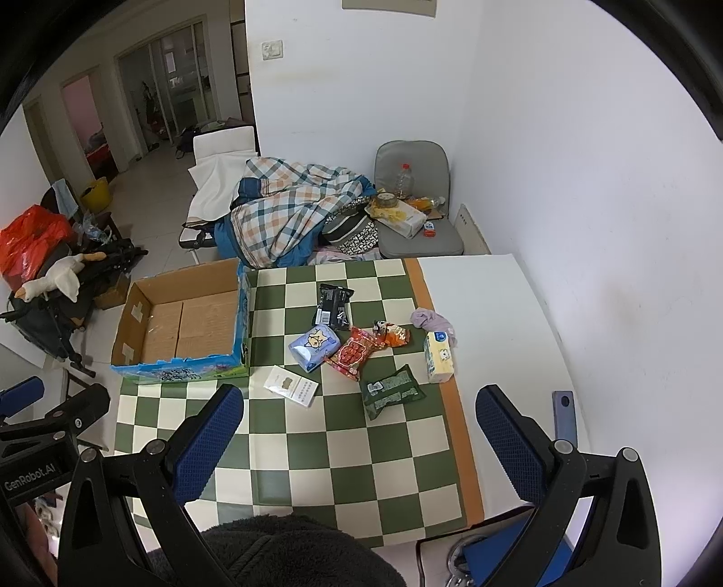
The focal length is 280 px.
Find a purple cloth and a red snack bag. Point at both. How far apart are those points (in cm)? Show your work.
Purple cloth: at (431, 320), depth ≈ 65.0 cm
Red snack bag: at (353, 352), depth ≈ 59.5 cm
Gap across the image ≈ 19.7 cm
Depth gap = 65.0 - 59.5 = 5.5 cm
Distance = sqrt(gap across the image^2 + depth gap^2) = sqrt(19.7^2 + 5.5^2) = 20.5 cm
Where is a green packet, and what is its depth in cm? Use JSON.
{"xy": [390, 390], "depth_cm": 55.7}
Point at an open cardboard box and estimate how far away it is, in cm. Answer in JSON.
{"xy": [180, 320], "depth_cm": 63.2}
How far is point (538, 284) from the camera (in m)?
0.80
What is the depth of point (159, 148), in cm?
336.1
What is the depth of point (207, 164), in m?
1.27
